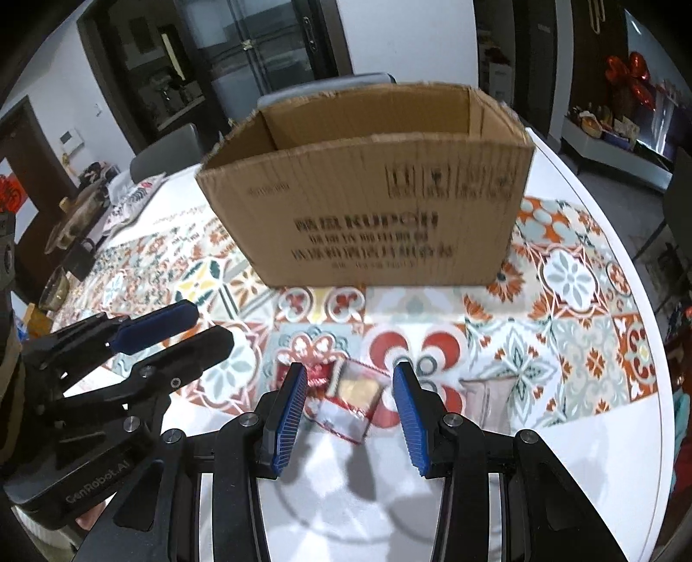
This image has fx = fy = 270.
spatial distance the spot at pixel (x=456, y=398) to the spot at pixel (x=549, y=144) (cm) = 279.3
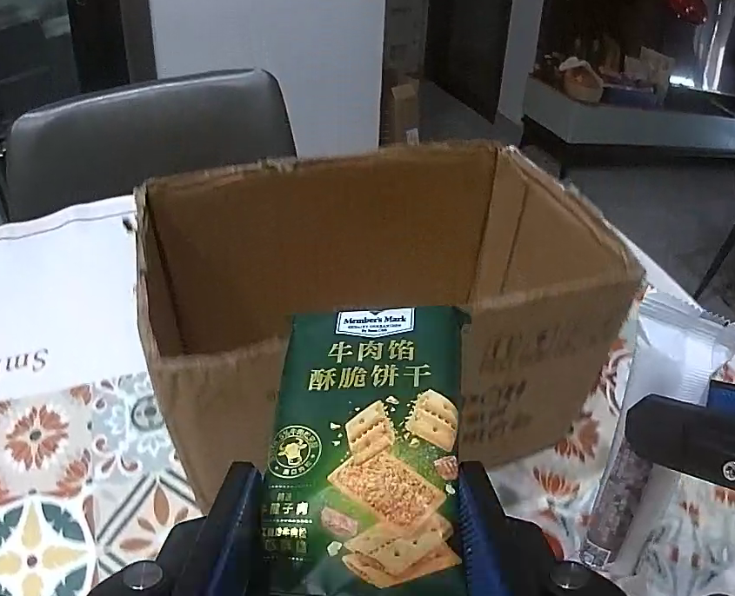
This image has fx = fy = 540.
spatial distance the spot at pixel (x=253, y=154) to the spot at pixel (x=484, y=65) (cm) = 261.4
